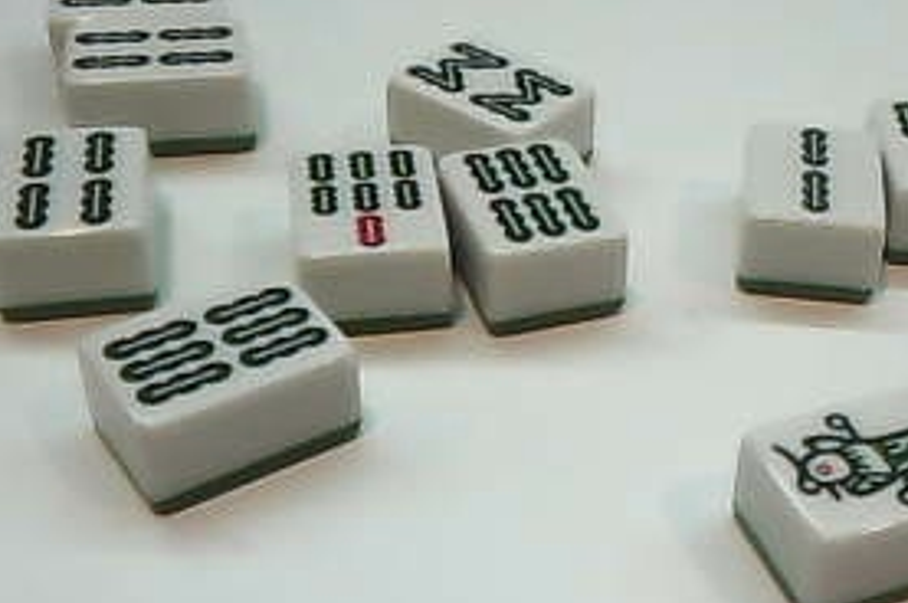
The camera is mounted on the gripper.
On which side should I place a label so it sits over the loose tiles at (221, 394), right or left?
Left

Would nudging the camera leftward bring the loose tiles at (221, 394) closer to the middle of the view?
Yes

